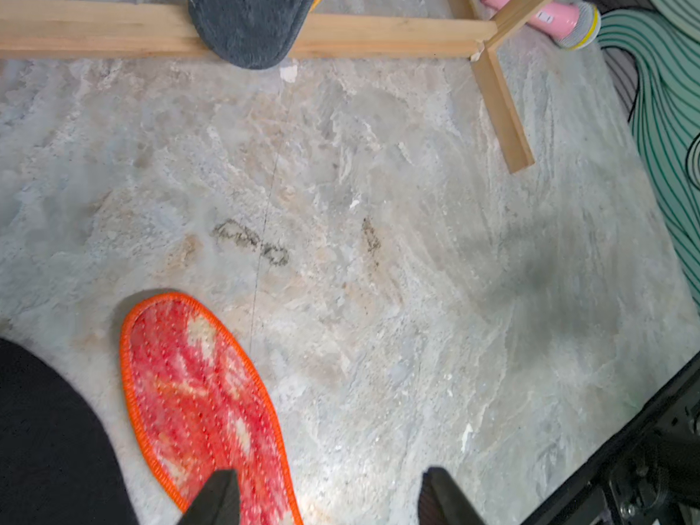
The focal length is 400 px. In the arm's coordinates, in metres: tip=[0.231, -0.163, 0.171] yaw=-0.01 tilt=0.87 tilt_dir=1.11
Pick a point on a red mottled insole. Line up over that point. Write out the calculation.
Red mottled insole: at (201, 410)
Spot straight below the gripper: (201, 427)
Gap right in the image ≈ 0.000 m
Gap up in the image ≈ 0.010 m
Image right, in the arm's axes = (cos(yaw), sin(yaw)) = (cos(-0.01), sin(-0.01)) = (1.000, -0.010)
Image up, in the arm's axes = (-sin(yaw), cos(yaw)) = (0.010, 1.000)
Move = gap right × image right + gap up × image up = 0.000 × (1.000, -0.010) + 0.010 × (0.010, 1.000) = (0.000, 0.010) m
Target = tip + move = (0.231, -0.163) + (0.000, 0.010) = (0.231, -0.153) m
Length of the move = √(0.000² + 0.010²) = 0.010 m
Lined up already (within 0.02 m)? 0.010 < 0.02, so yes
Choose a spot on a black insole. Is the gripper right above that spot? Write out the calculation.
Black insole: at (9, 486)
Spot straight below the gripper: (201, 427)
Gap right in the image ≈ -0.088 m
Gap up in the image ≈ -0.021 m
Image right, in the arm's axes = (cos(yaw), sin(yaw)) = (cos(-0.01), sin(-0.01)) = (1.000, -0.010)
Image up, in the arm's axes = (-sin(yaw), cos(yaw)) = (0.010, 1.000)
Move = gap right × image right + gap up × image up = -0.088 × (1.000, -0.010) + (-0.021) × (0.010, 1.000) = (-0.088, -0.020) m
Target = tip + move = (0.231, -0.163) + (-0.088, -0.020) = (0.143, -0.183) m
Length of the move = √((-0.088)² + (-0.020)²) = 0.090 m
Lined up (within 0.02 m)? 0.090 ≥ 0.02, so no
